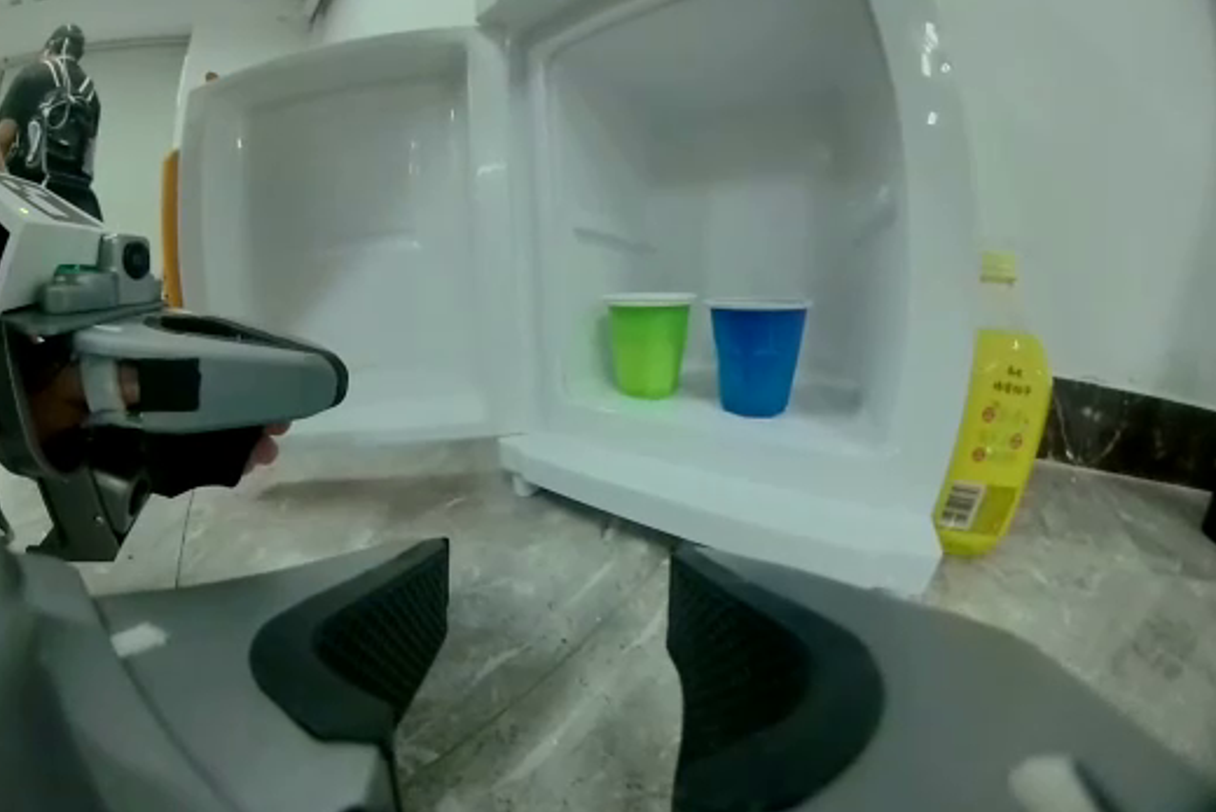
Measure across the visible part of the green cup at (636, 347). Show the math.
True span ≈ 5.9 cm
Endpoints: (609, 347), (684, 347)
Span in the image = 684 - 609 = 75 px
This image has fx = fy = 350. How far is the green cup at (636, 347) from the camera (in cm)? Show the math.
Depth = focal length * true span / span in the image = 350 * 5.9 / 75 = 27.5 cm
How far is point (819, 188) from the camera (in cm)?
25.2
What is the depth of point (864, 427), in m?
0.190
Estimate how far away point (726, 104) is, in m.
0.279
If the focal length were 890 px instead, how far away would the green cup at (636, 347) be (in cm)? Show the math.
Depth = focal length * true span / span in the image = 890 * 5.9 / 75 = 70.0 cm
